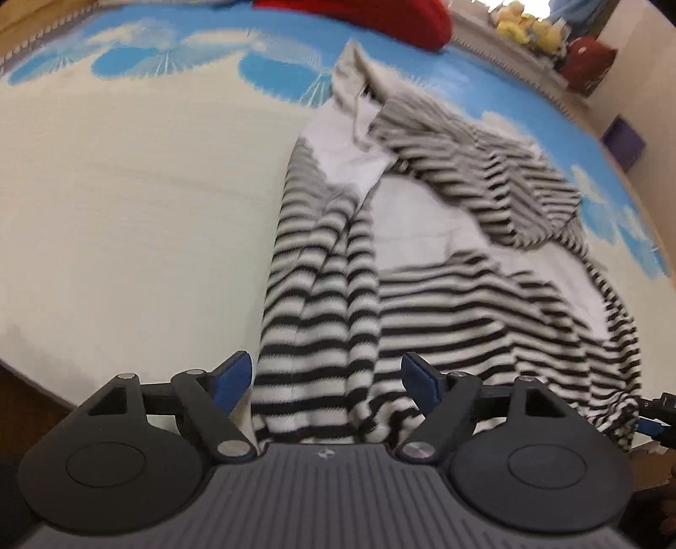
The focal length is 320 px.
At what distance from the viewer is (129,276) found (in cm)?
19.5

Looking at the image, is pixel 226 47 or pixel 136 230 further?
pixel 226 47

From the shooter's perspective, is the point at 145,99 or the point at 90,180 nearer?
the point at 90,180

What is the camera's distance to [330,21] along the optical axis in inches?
25.08

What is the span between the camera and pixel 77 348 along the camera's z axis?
0.521ft

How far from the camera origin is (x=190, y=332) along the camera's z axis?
0.625 ft

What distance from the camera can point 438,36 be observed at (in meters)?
0.657

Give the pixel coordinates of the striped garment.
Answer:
(321, 295)

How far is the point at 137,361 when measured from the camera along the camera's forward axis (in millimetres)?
170

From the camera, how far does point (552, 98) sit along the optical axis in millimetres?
1061

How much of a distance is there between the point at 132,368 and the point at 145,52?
1.745ft

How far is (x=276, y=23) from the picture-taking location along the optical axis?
1.777ft

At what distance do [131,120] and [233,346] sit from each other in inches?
11.61

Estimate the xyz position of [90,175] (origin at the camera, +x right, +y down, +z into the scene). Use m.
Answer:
(-0.234, -0.104, 0.226)

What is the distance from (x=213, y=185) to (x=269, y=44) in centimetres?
41.1

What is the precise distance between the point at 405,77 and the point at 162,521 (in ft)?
2.216

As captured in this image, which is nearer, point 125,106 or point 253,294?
point 253,294

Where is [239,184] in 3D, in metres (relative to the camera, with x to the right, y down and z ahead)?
(-0.082, -0.088, 0.264)
